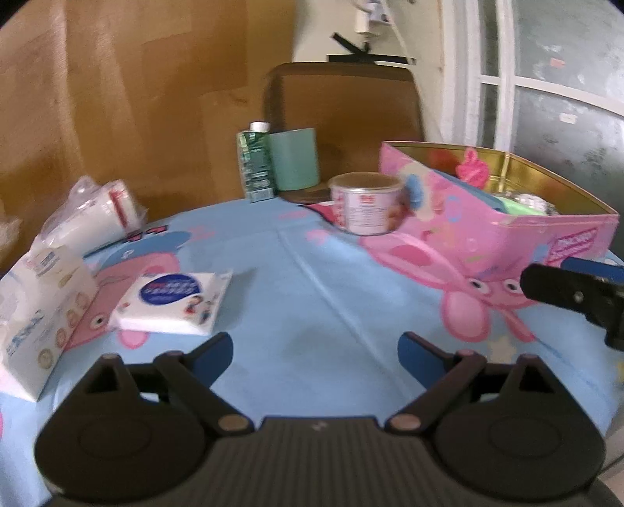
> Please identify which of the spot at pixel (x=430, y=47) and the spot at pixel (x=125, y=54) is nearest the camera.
the spot at pixel (x=125, y=54)
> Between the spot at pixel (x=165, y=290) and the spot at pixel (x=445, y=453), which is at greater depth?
the spot at pixel (x=165, y=290)
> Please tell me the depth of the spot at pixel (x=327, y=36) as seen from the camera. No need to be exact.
about 42 centimeters
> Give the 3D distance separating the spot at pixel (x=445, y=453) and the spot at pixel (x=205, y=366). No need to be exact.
about 9 centimeters
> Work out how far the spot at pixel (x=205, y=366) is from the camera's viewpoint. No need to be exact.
about 11 centimeters
